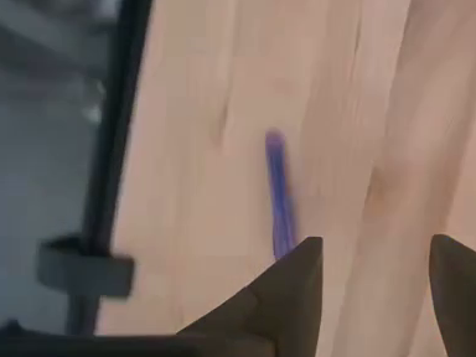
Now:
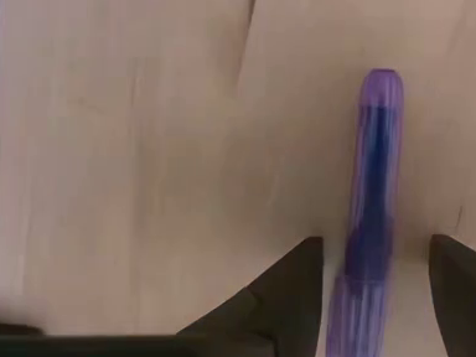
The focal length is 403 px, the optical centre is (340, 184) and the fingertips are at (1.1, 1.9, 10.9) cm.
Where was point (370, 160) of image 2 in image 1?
[275, 177]
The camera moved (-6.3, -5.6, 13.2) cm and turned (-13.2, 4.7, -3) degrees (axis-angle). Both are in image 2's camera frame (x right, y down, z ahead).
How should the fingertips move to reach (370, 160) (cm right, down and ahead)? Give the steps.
Same point in image 1: (275, 177)
Lens distortion: small
Without the rotation = (275, 177) rotated by (13.2, -4.7, 3) degrees = (241, 77)
Shift in x = 241 - 370 = -129 px
Pixels from centre = 241 - 340 = -99 px
Depth = (focal length × move right - pixels from centre × move ahead) / shift = (403 × (-6.3) - (-99) × 13.2) / (-129) = (-2538.9 - (-1306.8)) / (-129) = -1232.1 / (-129) = 9.6 cm
Right of the camera = (x - centre x) × depth / focal length = (370 - 340) × 9.6 / 403 = 0.7 cm
Down from the camera = (y - centre y) × depth / focal length = (160 - 184) × 9.6 / 403 = -0.6 cm
Offset = (right, down, depth) - fingertips = (0.7, -0.6, 9.6) - (1.1, 1.9, 10.9) = (-0.4, -2.5, -1.3) cm
If I closed now, would that point be between the fingertips? no
